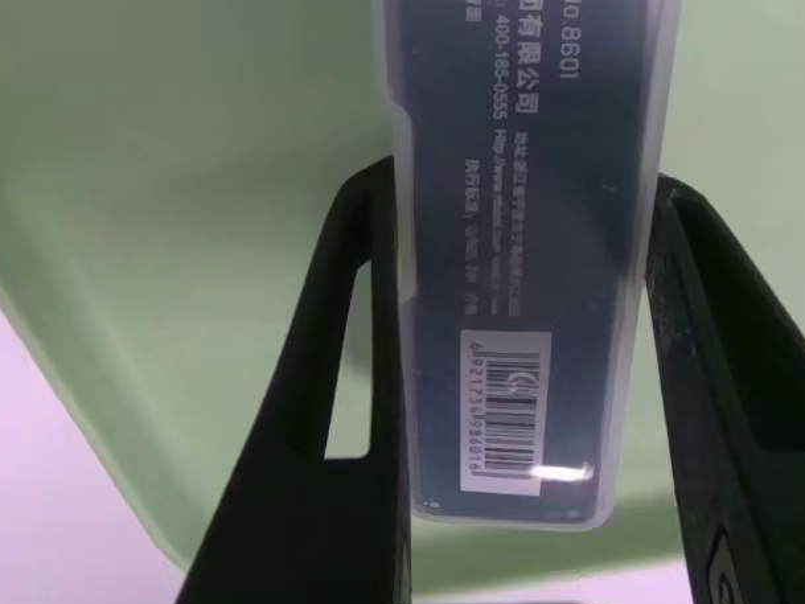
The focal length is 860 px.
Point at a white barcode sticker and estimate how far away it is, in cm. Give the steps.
Location: (506, 409)
Edges: (462, 412), (545, 413)
Apparent size = √((545 - 462)² + (413 - 412)²) = 83 px
True size ≈ 1.5 cm
Distance = focal length × true size / apparent size = 860 × 1.5 / 83 = 15.5 cm
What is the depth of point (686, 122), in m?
0.141
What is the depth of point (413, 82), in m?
0.128
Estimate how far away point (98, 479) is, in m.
0.189
